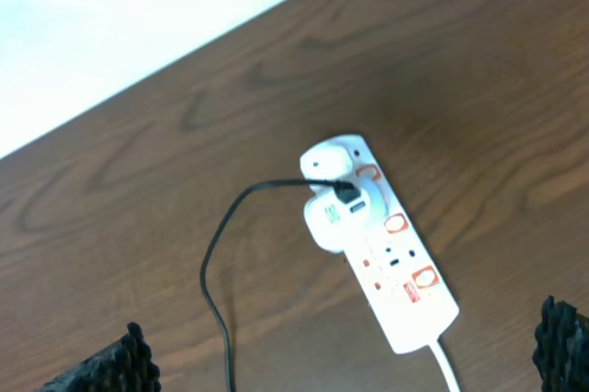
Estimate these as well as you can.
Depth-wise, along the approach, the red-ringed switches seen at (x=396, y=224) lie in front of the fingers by 0.24 metres.
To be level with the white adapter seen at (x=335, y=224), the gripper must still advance 0.22 metres.
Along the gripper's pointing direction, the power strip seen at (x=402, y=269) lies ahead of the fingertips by 0.21 metres.
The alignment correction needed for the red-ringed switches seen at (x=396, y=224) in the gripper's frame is 0.06 metres to the right and 0.08 metres down.
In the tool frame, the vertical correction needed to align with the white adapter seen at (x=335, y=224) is 0.07 metres down.
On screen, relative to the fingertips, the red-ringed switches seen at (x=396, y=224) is higher.
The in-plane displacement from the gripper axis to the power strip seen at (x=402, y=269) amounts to 0.06 metres to the right and 0.11 metres down.
